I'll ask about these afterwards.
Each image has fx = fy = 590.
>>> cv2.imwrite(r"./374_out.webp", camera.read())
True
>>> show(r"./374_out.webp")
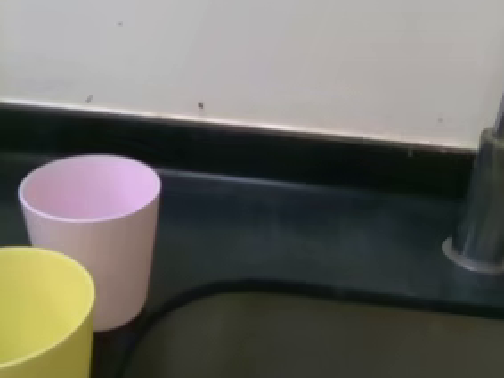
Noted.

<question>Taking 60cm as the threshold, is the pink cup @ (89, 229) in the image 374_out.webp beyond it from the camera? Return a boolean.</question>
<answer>False</answer>
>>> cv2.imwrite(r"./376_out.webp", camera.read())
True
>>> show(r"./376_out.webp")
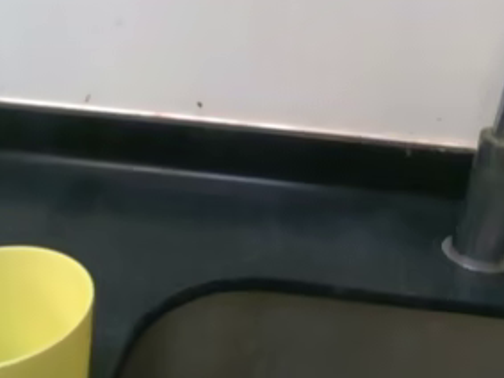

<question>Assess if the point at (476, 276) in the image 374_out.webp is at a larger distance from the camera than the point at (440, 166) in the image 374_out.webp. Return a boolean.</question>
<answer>False</answer>
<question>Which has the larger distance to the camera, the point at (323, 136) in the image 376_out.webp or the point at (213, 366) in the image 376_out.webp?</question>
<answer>The point at (323, 136) in the image 376_out.webp is farther.</answer>
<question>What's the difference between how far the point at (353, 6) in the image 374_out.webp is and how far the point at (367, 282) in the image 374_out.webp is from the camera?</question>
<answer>The point at (353, 6) in the image 374_out.webp sits 7.5cm further back.</answer>
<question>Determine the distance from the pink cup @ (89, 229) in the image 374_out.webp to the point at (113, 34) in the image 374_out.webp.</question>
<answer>~25.5cm</answer>
